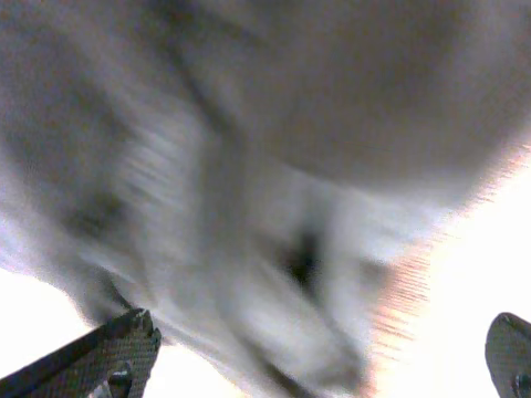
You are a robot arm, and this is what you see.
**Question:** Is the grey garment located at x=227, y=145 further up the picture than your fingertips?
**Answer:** yes

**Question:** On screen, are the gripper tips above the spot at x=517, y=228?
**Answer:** no

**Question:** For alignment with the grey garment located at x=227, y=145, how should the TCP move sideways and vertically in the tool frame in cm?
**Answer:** left: 4.3, up: 2.5

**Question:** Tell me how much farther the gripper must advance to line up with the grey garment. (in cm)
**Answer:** 8.7

